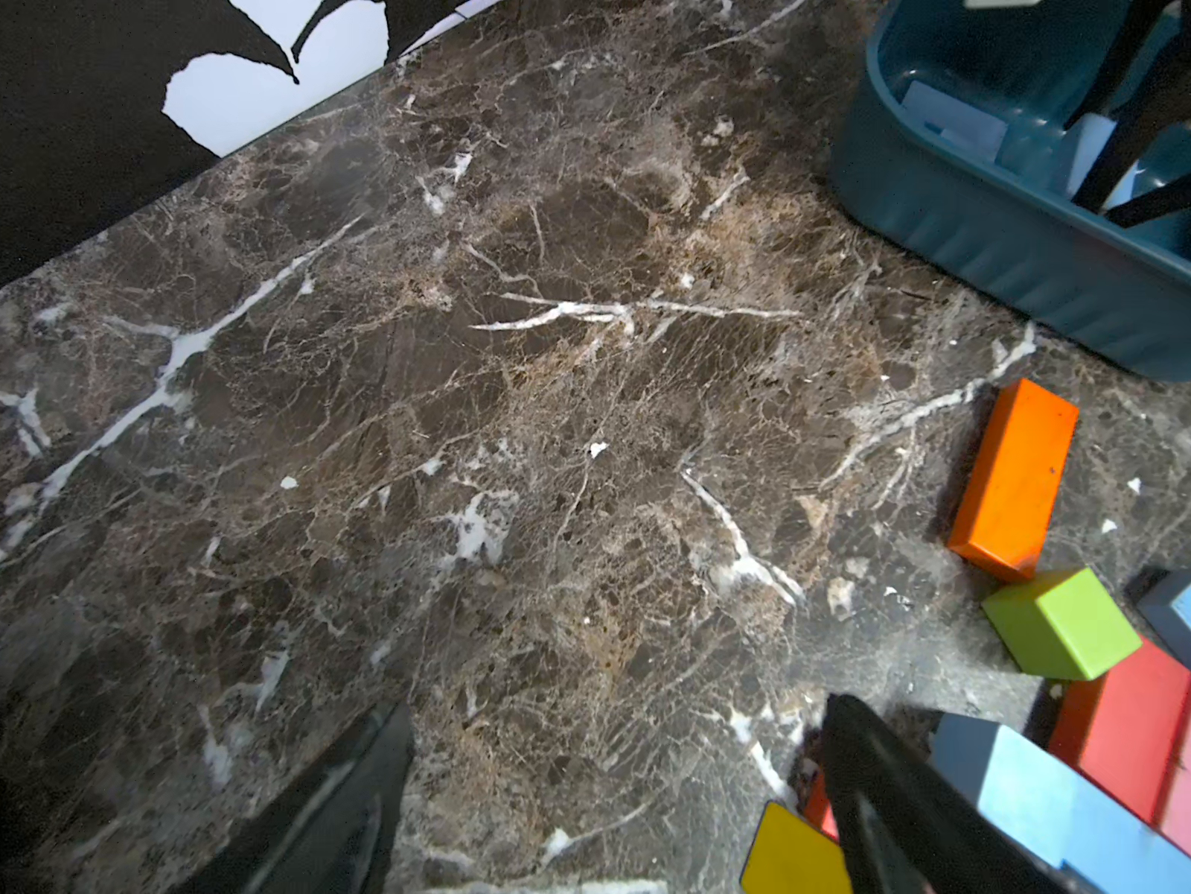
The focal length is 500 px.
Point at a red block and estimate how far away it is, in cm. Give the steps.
Pixel: (1114, 737)
Endpoints: (1099, 787), (1141, 640)
Span in the image = √((1141 - 1099)² + (787 - 640)²) = 153 px
Actual span ≈ 5.8 cm
Depth = focal length × actual span / span in the image = 500 × 5.8 / 153 = 19.0 cm
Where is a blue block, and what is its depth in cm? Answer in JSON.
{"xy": [1020, 787], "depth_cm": 16.9}
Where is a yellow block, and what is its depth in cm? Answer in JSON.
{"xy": [796, 861], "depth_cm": 17.4}
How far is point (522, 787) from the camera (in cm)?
18.6
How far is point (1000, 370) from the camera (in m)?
0.259
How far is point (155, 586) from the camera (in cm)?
20.1
